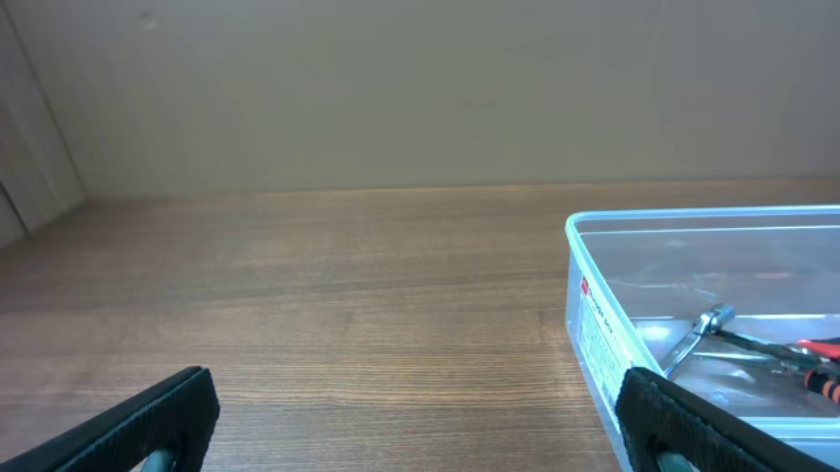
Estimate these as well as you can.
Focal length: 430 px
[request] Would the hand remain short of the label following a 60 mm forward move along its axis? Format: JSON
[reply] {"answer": true}
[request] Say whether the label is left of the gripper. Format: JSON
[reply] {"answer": false}
